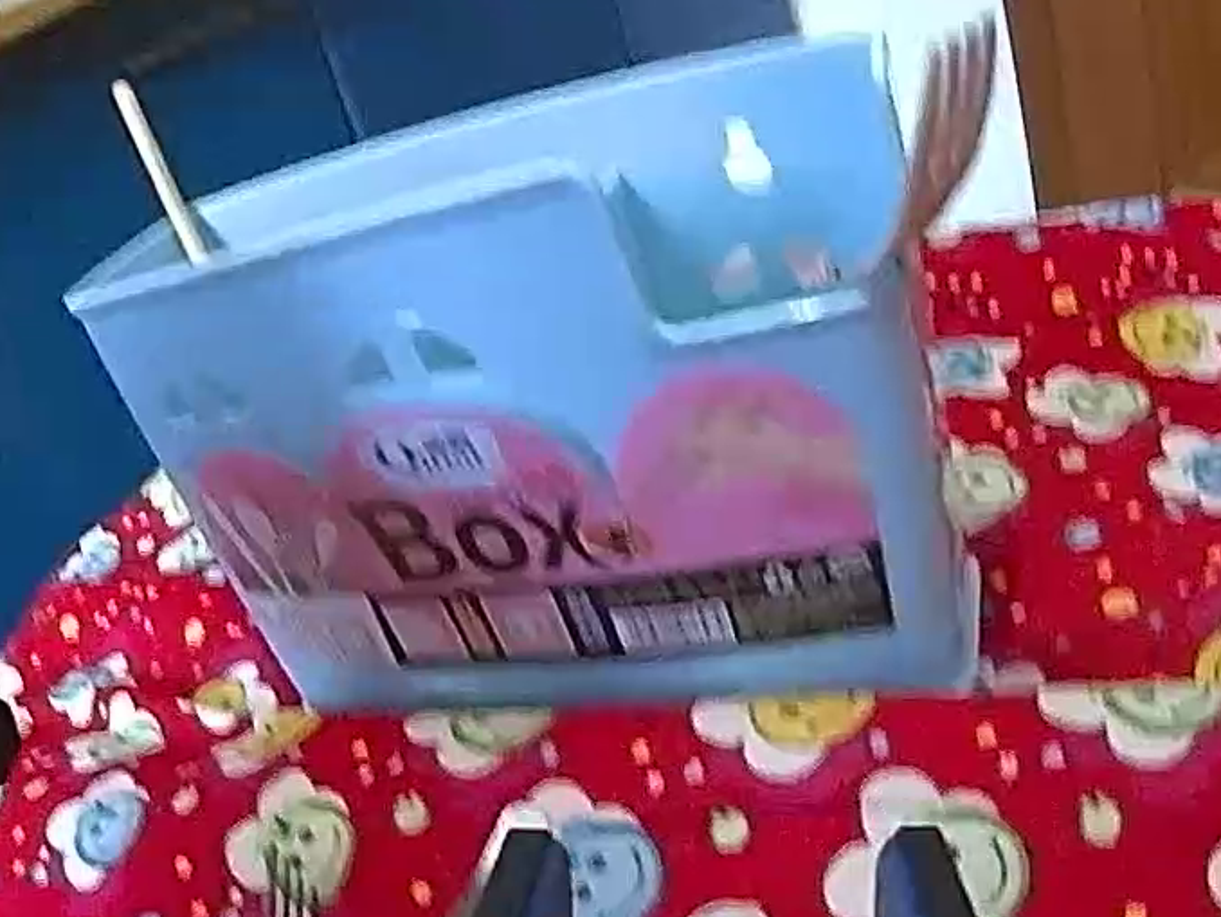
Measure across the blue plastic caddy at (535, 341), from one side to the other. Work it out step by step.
Real span ≈ 14.4 cm
Edges: (525, 96), (552, 704)
Span in pixels = sqrt((552 - 525)^2 + (704 - 96)^2) = 609 px
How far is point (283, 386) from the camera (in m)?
0.220
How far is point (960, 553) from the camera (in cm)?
27.4
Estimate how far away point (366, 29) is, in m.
0.785
